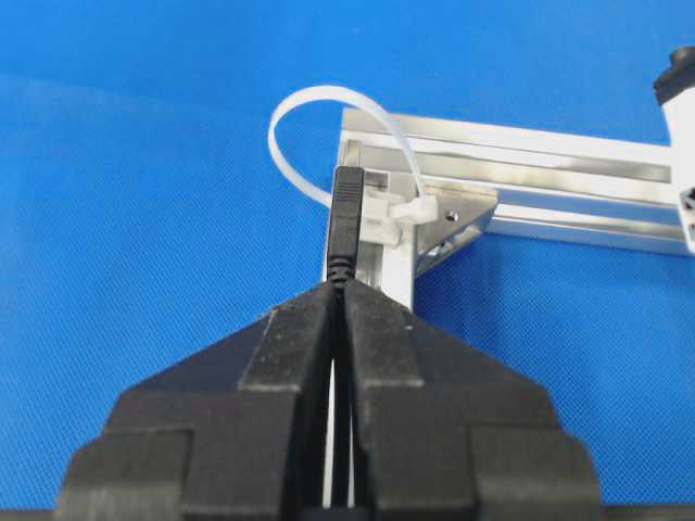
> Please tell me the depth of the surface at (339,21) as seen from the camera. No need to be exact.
33 cm
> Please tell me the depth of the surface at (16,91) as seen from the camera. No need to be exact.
29 cm
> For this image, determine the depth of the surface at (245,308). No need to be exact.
24 cm
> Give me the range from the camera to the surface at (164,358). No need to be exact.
23 cm
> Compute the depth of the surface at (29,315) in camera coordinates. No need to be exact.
24 cm
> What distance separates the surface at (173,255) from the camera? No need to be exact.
25 cm
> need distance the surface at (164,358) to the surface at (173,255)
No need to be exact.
4 cm
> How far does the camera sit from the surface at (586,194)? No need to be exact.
24 cm
